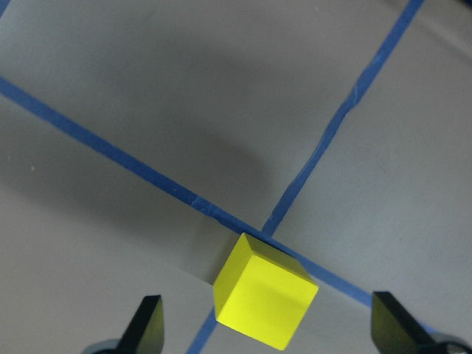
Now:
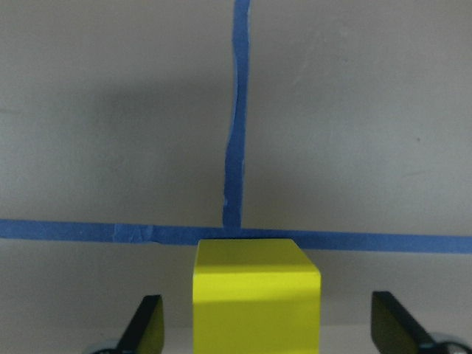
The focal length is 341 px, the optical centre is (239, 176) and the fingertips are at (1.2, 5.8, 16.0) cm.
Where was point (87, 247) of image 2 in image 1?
[172, 200]
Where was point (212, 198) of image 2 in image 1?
[264, 211]
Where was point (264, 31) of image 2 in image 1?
[348, 130]
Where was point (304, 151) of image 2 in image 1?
[332, 211]
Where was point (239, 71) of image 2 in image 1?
[321, 146]
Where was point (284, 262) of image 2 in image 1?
[298, 272]
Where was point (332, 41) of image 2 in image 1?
[383, 157]
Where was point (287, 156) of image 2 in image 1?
[321, 209]
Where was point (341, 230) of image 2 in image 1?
[329, 269]
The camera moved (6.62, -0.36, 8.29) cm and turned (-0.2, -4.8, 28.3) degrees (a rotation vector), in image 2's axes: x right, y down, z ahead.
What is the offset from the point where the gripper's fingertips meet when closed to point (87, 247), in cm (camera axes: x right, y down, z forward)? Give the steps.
In image 1: (172, 200)
Lens distortion: small
Corrected for the turn = (172, 200) rotated by (0.2, 4.8, -28.3) degrees = (219, 220)
Disparity in x = 219 − 87 = 132 px
Pixels from centre = 219 − 239 = -20 px
Depth = (focal length × move right − pixels from centre × move ahead) / disparity = (341 × 6.62 − (-20) × 8.29) / 132 = (2257.42 − (-165.8)) / 132 = 2423.22 / 132 = 18.4 cm
Right of the camera = (x − centre x) × depth / focal length = (87 − 239) × 18.4 / 341 = -8.2 cm
Down from the camera = (y − centre y) × depth / focal length = (247 − 176) × 18.4 / 341 = 3.8 cm
Offset = (right, down, depth) − fingertips = (-8.2, 3.8, 18.4) − (1.2, 5.8, 16.0) = (-9.4, -2.0, 2.4) cm
Would the fingertips close on that exact spot? no
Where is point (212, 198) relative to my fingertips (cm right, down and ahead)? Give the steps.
In image 1: (264, 211)
Lens distortion: small
Corrected for the turn = (264, 211) rotated by (0.2, 4.8, -28.3) degrees = (305, 187)
Disparity in x = 305 − 212 = 93 px
Pixels from centre = 305 − 239 = 66 px
Depth = (focal length × move right − pixels from centre × move ahead) / disparity = (341 × 6.62 − 66 × 8.29) / 93 = (2257.42 − 547.14) / 93 = 1710.28 / 93 = 18.4 cm
Right of the camera = (x − centre x) × depth / focal length = (212 − 239) × 18.4 / 341 = -1.5 cm
Down from the camera = (y − centre y) × depth / focal length = (198 − 176) × 18.4 / 341 = 1.2 cm
Offset = (right, down, depth) − fingertips = (-1.5, 1.2, 18.4) − (1.2, 5.8, 16.0) = (-2.7, -4.6, 2.4) cm
Would the fingertips close on that exact spot? no
